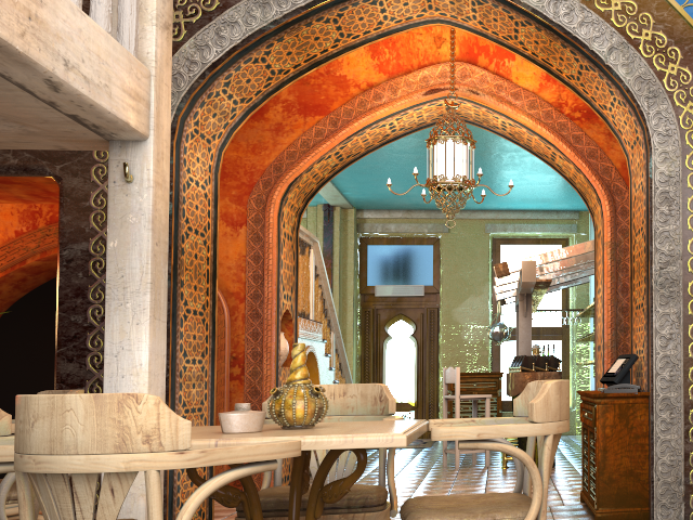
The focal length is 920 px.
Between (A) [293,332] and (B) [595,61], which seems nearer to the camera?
(B) [595,61]

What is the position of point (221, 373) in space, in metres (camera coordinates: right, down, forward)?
(-1.25, 1.22, 10.68)

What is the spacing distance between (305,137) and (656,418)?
5.55 metres

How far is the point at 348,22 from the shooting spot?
322 inches

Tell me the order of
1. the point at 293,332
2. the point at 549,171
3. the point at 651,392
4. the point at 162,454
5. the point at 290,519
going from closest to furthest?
the point at 162,454 < the point at 290,519 < the point at 651,392 < the point at 293,332 < the point at 549,171

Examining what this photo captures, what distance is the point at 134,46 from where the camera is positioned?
5332 mm

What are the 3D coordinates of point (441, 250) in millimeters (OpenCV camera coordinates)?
(1767, -196, 18398)

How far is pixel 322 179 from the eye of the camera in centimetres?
1172

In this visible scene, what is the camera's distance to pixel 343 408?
501 centimetres

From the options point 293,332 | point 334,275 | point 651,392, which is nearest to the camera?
point 651,392

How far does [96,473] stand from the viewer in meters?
2.83

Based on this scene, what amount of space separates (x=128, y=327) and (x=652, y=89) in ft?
13.7

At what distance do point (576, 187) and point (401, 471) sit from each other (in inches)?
166

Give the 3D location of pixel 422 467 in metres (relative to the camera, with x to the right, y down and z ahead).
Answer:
(0.99, 2.75, 12.46)

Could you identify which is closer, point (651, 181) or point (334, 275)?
point (651, 181)

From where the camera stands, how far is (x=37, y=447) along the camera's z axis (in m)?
2.90

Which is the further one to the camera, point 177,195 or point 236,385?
point 236,385

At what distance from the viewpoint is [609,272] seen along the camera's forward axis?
33.2 ft

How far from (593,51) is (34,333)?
7.38 metres

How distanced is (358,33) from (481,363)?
1056 centimetres

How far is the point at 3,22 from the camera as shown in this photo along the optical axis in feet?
13.3

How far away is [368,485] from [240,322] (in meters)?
6.16

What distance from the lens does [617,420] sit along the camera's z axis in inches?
276
